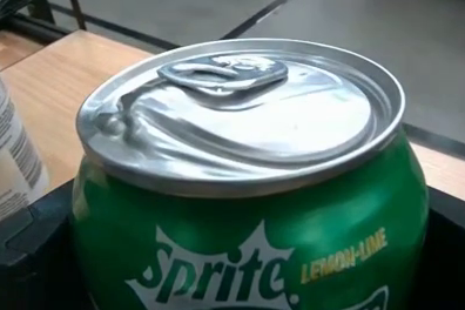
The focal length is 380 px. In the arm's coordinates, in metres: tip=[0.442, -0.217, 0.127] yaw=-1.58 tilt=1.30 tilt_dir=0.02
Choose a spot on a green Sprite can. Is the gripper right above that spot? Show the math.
Green Sprite can: pixel (251, 193)
Spot straight below the gripper: (250, 181)
Gap right in the image ≈ -0.001 m
Gap up in the image ≈ -0.040 m
Image right, in the arm's axes = (cos(yaw), sin(yaw)) = (cos(-1.58), sin(-1.58)) = (-0.009, -1.000)
Image up, in the arm's axes = (-sin(yaw), cos(yaw)) = (1.000, -0.009)
Move = gap right × image right + gap up × image up = -0.001 × (-0.009, -1.000) + (-0.040) × (1.000, -0.009) = (-0.040, 0.001) m
Goal = tip + move = (0.442, -0.217) + (-0.040, 0.001) = (0.402, -0.216) m
Distance to move = √((-0.040)² + 0.001²) = 0.040 m
Lined up (within 0.02 m)? 0.040 ≥ 0.02, so no
